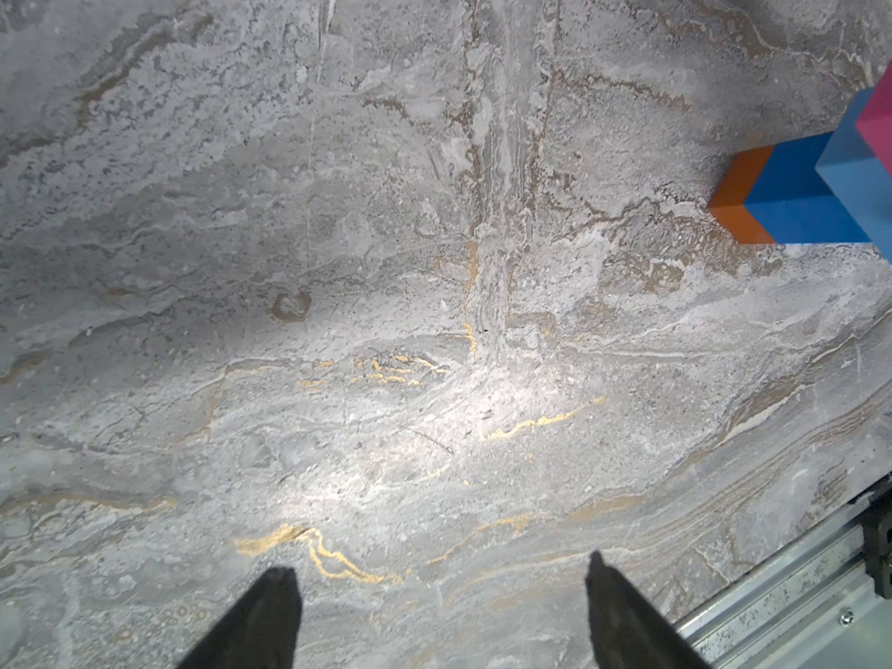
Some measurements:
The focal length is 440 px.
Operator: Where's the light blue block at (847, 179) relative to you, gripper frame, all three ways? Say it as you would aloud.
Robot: Fourteen centimetres right, then seven centimetres up, then ten centimetres forward.
